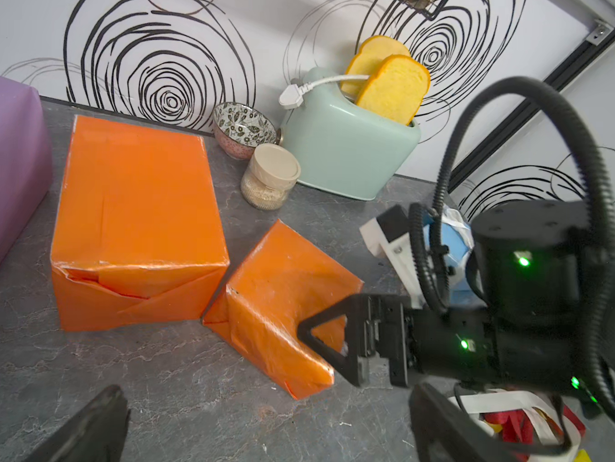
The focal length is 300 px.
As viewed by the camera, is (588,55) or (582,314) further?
(588,55)

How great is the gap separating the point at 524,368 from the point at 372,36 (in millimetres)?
470

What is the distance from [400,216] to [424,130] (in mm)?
536

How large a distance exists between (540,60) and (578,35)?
67 mm

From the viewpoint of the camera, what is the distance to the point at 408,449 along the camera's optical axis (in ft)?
1.253

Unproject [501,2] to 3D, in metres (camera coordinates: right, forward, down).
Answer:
(0.336, 0.581, -0.379)

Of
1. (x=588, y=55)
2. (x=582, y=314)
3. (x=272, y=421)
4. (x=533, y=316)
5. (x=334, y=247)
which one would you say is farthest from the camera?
(x=588, y=55)

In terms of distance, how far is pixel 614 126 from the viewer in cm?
67.2

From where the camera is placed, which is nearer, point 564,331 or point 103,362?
point 564,331

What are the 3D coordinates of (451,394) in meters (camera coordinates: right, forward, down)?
(0.197, 0.462, 0.213)

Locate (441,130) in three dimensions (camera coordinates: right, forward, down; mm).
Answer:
(315, 776, -227)

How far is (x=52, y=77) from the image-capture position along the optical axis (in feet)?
1.404

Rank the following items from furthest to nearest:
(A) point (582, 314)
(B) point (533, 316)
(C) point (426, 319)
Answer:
(C) point (426, 319), (B) point (533, 316), (A) point (582, 314)

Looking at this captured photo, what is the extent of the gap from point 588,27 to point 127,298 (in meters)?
0.925

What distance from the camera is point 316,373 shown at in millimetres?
302

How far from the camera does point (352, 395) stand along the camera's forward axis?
15.15 inches

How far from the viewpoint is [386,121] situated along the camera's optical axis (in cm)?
50.9

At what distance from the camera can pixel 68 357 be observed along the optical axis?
258 mm

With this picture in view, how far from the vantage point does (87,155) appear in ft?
0.866

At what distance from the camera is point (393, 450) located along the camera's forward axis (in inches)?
14.61

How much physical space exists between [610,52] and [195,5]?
0.801m

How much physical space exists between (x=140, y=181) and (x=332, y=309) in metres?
0.214

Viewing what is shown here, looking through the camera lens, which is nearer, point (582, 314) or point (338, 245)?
point (582, 314)
